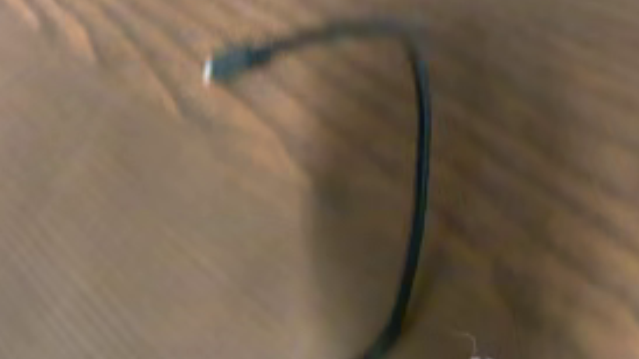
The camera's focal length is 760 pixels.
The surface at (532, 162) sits 9in from the camera.
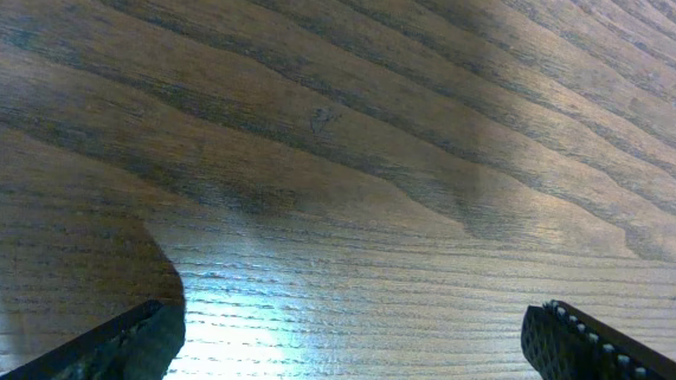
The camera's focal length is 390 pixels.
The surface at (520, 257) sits 5in from the camera.
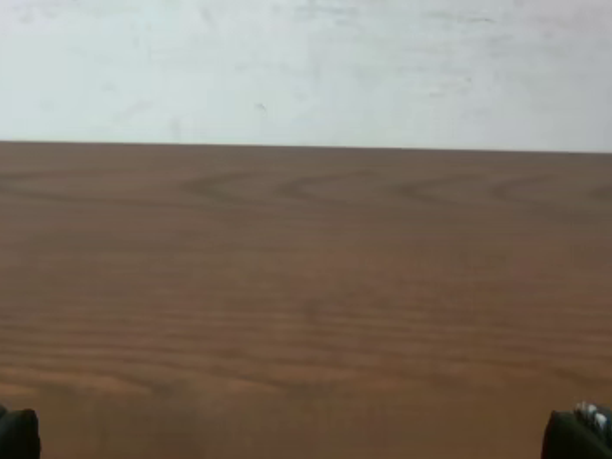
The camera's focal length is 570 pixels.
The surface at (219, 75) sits 22in from the camera.
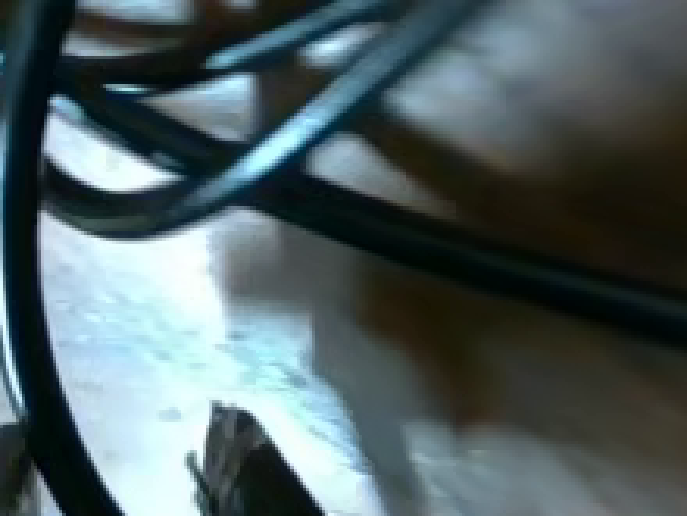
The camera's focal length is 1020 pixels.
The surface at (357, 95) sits 3in from the camera.
